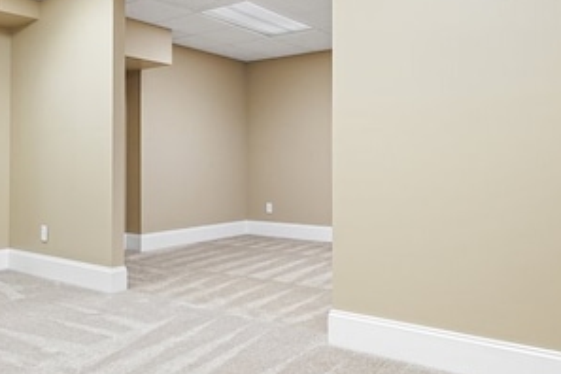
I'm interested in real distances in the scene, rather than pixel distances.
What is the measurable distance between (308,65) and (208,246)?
9.53 feet

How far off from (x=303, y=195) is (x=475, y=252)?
4903 millimetres

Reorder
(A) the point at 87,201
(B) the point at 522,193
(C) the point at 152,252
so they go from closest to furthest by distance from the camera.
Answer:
(B) the point at 522,193, (A) the point at 87,201, (C) the point at 152,252

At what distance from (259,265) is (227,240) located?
74.4 inches

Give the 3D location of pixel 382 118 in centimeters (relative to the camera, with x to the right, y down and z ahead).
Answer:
(54, -38, 295)

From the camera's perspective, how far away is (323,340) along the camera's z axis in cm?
317

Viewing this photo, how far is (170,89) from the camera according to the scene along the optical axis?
22.4ft

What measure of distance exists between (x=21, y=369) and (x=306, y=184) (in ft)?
17.4

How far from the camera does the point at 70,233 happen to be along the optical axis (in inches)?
178

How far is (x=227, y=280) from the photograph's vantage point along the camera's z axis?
480 centimetres

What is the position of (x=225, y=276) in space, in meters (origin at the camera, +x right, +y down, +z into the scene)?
(-0.54, 0.85, 4.97)

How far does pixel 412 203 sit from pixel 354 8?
1148 millimetres

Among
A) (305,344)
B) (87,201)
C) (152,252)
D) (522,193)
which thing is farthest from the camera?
(152,252)

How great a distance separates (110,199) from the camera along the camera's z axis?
422cm

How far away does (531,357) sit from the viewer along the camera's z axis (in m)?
2.55

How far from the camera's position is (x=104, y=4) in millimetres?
4250

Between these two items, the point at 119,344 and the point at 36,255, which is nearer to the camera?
the point at 119,344

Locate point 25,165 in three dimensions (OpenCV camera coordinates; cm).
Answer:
(-251, -21, 492)

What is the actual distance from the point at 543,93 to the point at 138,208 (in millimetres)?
5034

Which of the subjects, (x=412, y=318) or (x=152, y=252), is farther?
(x=152, y=252)

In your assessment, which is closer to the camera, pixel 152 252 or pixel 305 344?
pixel 305 344

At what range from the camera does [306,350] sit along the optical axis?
3.00 m

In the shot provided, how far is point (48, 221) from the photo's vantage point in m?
4.70
